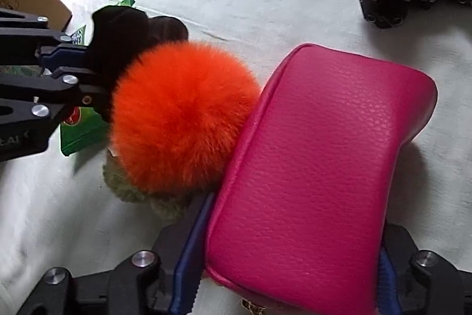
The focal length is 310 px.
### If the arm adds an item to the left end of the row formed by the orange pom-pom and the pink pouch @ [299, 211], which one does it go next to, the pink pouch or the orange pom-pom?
The orange pom-pom

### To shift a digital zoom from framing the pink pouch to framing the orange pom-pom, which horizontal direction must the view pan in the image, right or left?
Left

